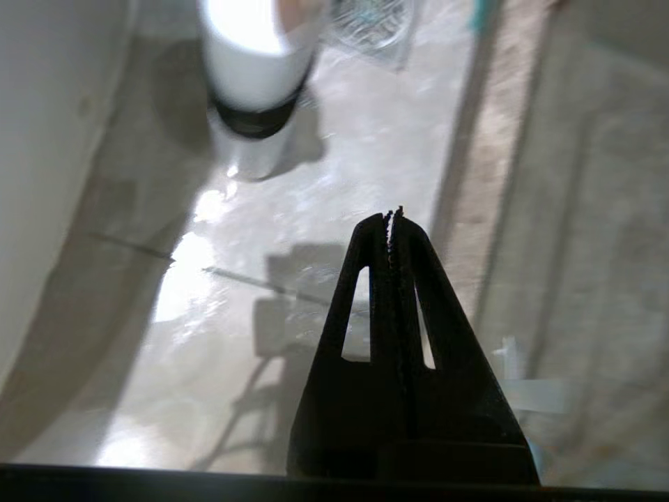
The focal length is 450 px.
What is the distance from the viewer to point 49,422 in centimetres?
37.7

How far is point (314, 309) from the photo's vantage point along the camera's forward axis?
1.406ft

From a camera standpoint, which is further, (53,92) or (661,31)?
(661,31)

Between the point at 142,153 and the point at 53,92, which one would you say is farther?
the point at 142,153

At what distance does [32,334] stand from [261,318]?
0.638ft

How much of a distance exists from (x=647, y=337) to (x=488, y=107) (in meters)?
0.300

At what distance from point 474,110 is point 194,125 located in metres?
0.270

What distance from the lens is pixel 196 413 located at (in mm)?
398

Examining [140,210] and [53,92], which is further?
[140,210]

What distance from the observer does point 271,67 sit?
0.209 m

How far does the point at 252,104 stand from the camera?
0.244 metres

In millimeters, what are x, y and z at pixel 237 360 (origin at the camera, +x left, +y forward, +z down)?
(88, 409, 99)

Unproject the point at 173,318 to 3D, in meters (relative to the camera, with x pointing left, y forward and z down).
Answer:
(0.146, 0.403, 0.060)

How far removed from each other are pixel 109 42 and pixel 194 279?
0.731 feet

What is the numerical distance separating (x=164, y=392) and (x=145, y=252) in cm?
12.6

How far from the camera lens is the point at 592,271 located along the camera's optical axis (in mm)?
449

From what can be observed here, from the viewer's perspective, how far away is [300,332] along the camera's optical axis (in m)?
0.423

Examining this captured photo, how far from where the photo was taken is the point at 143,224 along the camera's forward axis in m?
0.409

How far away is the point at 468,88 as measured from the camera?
456 millimetres

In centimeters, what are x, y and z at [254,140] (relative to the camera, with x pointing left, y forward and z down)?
(5.5, 30.5, -7.6)

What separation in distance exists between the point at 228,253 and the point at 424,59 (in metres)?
0.290
